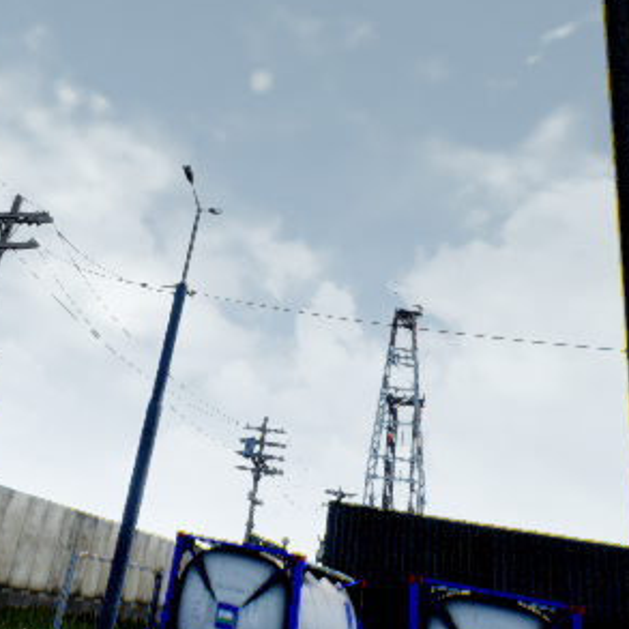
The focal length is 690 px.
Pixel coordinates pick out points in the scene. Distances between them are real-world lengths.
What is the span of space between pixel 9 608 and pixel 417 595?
15.4 m

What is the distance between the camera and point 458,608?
14742mm

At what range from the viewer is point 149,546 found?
33289 millimetres

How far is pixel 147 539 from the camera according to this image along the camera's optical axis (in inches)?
1301

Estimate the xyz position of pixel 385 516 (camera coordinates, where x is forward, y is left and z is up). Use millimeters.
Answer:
(29659, -2440, -7677)

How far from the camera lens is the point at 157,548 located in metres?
34.1

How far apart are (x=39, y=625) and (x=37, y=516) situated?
21.4 ft

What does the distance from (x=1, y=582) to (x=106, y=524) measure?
6.47 meters

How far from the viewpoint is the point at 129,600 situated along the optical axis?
31.8 metres

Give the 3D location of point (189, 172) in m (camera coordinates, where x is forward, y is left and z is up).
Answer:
(15.15, 2.92, 3.30)

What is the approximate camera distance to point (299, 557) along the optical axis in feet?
50.8

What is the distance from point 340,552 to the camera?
96.8 ft

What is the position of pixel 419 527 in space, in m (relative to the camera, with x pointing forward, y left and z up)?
(29.24, -3.69, -7.89)

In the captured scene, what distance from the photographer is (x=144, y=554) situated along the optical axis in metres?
32.9

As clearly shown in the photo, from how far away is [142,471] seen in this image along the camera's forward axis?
538 inches
